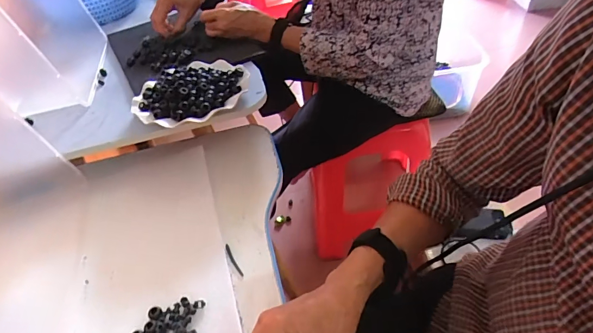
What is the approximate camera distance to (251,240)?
525 mm

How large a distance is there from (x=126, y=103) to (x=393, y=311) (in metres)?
0.541

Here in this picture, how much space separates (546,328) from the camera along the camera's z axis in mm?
338

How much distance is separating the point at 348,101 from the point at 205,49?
0.309m

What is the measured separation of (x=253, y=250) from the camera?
51.2 centimetres

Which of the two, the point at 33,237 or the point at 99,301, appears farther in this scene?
the point at 33,237

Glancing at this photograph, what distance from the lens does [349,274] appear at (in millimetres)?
359

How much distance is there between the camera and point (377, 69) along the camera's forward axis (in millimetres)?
757

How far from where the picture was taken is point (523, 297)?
369 millimetres

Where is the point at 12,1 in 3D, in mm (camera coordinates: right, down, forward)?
(-659, -383, 899)

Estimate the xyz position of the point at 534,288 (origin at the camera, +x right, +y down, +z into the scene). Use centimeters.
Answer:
(22.4, 11.6, 36.6)

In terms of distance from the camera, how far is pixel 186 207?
579 mm

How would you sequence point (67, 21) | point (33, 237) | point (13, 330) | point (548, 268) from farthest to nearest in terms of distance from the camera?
point (67, 21)
point (33, 237)
point (13, 330)
point (548, 268)

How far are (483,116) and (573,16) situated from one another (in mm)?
128

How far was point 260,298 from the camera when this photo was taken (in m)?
0.462

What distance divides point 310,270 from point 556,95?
1202mm

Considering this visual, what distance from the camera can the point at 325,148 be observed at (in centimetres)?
86.0

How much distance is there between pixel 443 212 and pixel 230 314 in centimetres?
26.4

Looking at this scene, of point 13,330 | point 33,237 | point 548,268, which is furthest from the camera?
point 33,237

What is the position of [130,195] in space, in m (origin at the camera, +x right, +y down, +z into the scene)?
(-0.259, 0.045, 0.602)

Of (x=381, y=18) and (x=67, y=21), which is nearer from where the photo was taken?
(x=381, y=18)

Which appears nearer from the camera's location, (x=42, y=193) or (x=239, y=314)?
(x=239, y=314)

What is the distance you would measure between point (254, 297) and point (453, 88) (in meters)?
1.306
